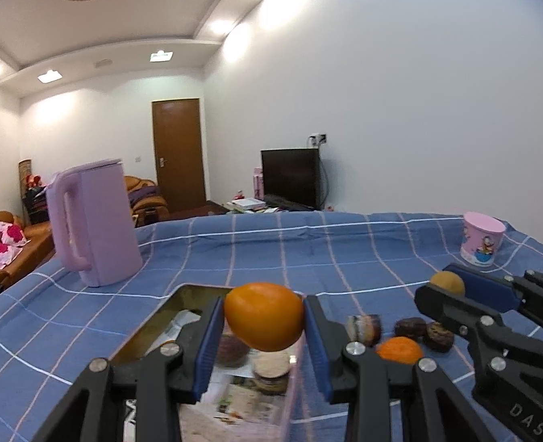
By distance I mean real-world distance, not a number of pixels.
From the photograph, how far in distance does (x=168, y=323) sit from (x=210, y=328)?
0.20m

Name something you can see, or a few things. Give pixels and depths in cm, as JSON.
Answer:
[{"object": "pink-rimmed tin tray", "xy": [189, 293], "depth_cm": 27.4}, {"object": "orange", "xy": [265, 316], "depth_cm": 10.0}]

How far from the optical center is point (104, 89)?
3.05 meters

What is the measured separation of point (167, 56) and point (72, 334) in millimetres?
4287

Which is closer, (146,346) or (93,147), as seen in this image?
(146,346)

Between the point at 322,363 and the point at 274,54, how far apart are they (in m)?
2.55

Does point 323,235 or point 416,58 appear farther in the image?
point 416,58

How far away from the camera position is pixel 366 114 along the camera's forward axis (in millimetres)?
1340

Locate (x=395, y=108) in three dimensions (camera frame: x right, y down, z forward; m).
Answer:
(0.692, -0.636, 1.150)

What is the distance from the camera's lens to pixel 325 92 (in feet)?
5.21

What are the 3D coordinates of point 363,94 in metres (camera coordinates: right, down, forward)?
(0.570, -0.796, 1.317)

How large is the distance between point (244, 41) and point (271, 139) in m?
1.42

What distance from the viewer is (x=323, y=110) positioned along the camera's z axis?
1.66 metres

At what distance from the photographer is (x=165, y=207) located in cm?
310.3

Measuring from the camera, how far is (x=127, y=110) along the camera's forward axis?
337.6cm

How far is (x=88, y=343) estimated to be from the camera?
20.4cm

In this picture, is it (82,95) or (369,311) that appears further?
(82,95)

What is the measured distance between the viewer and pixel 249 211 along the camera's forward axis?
2126mm
